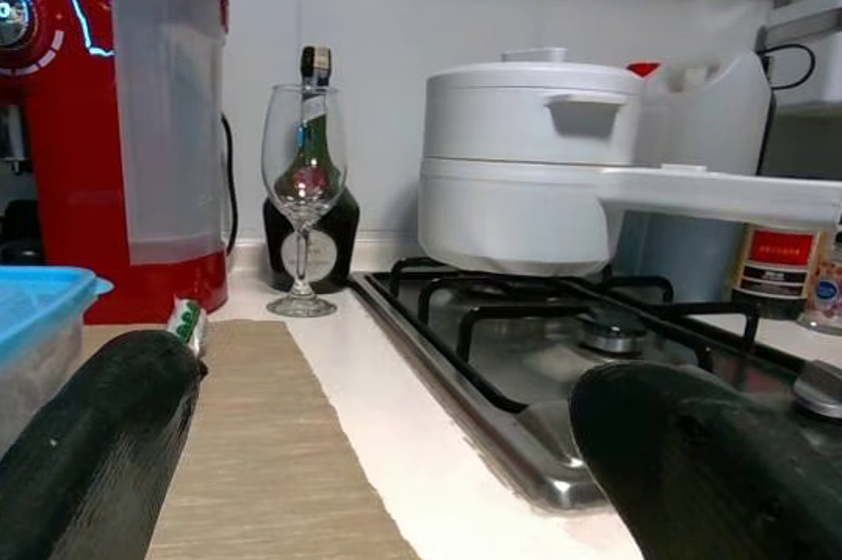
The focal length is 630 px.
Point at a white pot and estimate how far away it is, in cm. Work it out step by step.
Pixel: (514, 111)
Edge pixels: (428, 101), (639, 111)
Apparent span = √((639 - 428)² + (111 - 101)²) = 211 px
Real span ≈ 17.2 cm
Depth = focal length · real span / apparent span = 630 · 17.2 / 211 = 51.4 cm
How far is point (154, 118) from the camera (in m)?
0.47
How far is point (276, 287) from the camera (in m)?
0.65
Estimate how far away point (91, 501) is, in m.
0.06
